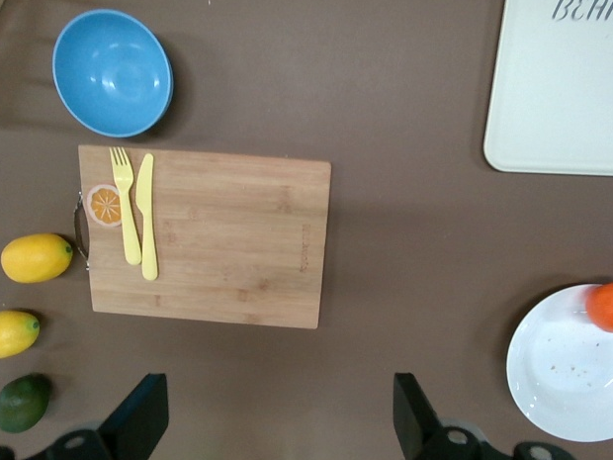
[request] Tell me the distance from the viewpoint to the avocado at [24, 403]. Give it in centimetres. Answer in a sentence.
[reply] Seen from the camera, the avocado at [24, 403] lies at a depth of 55 cm.
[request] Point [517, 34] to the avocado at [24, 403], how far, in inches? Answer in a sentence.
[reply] The real-world distance between point [517, 34] and the avocado at [24, 403] is approximately 33 in.
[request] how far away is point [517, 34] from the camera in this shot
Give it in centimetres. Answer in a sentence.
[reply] The depth of point [517, 34] is 46 cm.
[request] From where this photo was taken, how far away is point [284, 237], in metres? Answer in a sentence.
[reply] The estimated depth of point [284, 237] from the camera is 0.52 m.
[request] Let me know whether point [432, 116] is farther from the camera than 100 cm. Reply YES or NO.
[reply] NO
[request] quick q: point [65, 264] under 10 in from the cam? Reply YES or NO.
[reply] NO
